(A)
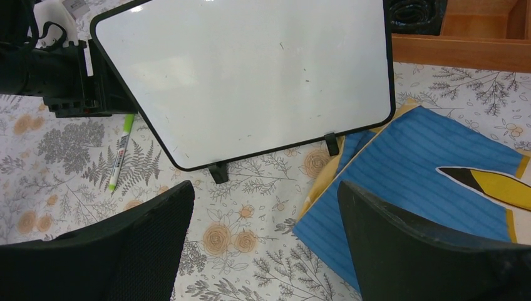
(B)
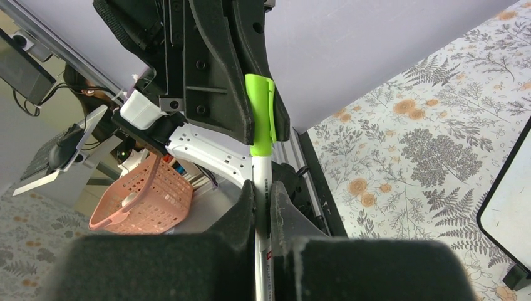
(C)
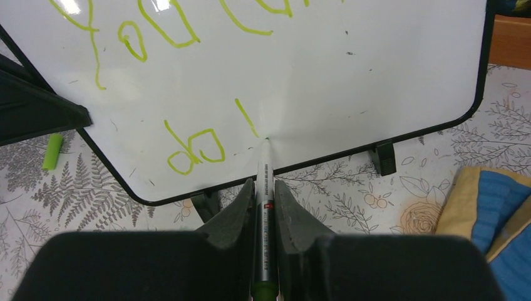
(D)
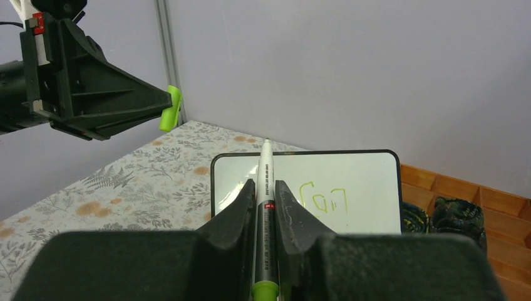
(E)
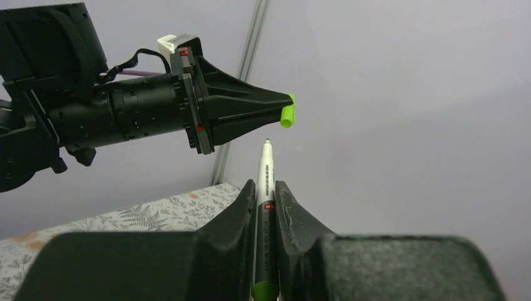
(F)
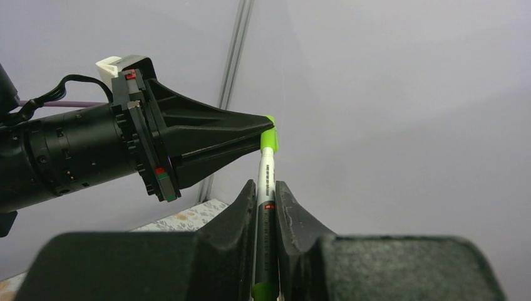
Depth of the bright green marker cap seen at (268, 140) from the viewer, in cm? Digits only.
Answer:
19.5
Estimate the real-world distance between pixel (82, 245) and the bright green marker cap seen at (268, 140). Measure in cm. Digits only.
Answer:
16.5
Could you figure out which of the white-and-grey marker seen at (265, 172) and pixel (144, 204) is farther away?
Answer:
pixel (144, 204)
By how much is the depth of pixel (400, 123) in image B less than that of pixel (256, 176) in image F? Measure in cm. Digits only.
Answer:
31.4
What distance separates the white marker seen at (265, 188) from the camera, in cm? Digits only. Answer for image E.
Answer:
14.8
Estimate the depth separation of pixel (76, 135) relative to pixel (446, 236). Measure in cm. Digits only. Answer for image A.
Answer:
42.5
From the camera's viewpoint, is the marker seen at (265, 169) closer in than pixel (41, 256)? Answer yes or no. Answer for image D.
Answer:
no
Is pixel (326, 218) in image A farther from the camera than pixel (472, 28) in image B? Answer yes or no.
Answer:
no
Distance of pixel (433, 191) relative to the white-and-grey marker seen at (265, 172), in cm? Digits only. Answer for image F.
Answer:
65.5
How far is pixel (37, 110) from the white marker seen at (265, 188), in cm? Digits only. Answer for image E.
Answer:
20.1
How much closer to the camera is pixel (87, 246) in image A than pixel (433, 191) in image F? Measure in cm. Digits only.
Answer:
60.0
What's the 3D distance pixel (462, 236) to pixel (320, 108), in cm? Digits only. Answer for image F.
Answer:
47.3
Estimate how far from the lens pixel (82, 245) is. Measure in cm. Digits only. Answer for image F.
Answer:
3.3
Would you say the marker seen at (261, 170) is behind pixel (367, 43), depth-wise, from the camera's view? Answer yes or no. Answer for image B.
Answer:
no
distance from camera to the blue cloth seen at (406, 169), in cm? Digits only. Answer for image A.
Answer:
31.5
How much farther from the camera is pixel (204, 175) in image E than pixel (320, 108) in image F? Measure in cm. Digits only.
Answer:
22.2
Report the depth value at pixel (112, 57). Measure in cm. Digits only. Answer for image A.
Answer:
29.6
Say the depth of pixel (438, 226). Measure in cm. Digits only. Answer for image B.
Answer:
41.2
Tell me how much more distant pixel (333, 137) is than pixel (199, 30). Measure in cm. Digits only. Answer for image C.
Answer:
4.8
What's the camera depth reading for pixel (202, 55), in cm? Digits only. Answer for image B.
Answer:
18.0
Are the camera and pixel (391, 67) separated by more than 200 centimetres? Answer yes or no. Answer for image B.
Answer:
no
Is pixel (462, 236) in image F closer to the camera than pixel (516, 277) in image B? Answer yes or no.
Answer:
no
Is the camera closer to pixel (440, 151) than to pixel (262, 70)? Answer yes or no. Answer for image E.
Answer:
yes
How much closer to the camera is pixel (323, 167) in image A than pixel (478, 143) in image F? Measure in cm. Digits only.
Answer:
25.1
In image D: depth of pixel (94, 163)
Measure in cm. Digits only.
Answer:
74.8
